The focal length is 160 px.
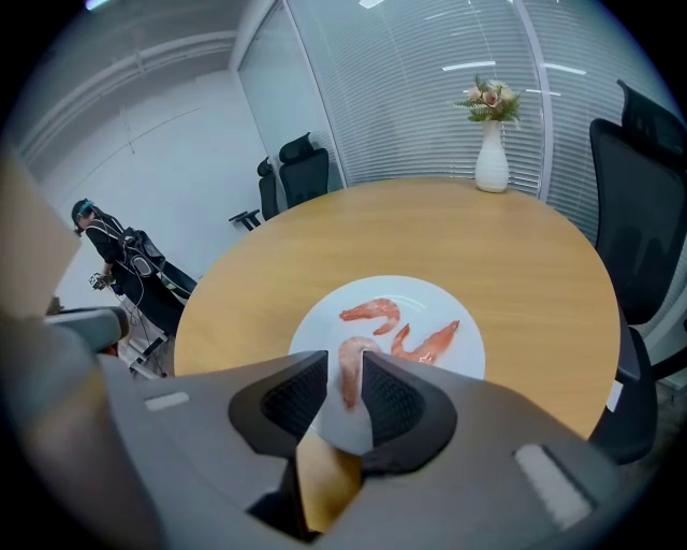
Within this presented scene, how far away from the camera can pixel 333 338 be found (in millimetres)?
135

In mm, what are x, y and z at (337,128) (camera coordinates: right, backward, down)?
(-45, -792, -877)

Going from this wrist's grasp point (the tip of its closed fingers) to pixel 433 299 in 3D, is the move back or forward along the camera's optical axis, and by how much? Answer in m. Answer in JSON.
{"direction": "forward", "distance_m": 0.027}

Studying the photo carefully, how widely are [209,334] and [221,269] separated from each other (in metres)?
0.25

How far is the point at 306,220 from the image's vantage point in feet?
1.57

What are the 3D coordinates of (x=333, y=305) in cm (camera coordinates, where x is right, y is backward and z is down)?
(-1.2, -16.4, 3.5)

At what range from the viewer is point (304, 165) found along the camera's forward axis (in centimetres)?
103.4

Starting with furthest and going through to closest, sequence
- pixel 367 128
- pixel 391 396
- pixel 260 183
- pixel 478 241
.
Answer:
pixel 260 183 → pixel 367 128 → pixel 478 241 → pixel 391 396

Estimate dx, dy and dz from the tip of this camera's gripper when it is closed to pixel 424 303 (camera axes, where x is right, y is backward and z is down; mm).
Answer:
(78, -28, -25)

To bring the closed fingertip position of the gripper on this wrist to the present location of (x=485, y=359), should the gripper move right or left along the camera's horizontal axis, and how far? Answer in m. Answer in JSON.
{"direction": "right", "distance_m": 0.112}

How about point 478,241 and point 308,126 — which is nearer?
point 478,241

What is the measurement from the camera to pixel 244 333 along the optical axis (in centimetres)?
17.3

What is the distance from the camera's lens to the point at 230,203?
1535 millimetres

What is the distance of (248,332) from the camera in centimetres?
17.3

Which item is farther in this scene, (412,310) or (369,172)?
(369,172)

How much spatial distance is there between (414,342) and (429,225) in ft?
0.75

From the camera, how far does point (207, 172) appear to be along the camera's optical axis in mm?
1261

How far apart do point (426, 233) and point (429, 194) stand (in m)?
0.25

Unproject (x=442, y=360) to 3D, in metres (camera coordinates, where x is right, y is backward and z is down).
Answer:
(0.069, -0.096, 0.062)

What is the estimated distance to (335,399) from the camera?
0.10m

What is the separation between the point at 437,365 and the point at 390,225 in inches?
10.34

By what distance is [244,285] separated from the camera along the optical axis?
10.52 inches

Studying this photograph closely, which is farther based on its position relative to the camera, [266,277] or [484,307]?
[266,277]

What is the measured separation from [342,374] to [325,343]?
0.098 feet

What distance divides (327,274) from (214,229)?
6.656 feet

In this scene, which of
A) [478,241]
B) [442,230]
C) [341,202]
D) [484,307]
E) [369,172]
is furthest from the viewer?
[369,172]

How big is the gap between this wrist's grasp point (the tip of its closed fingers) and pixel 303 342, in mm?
43
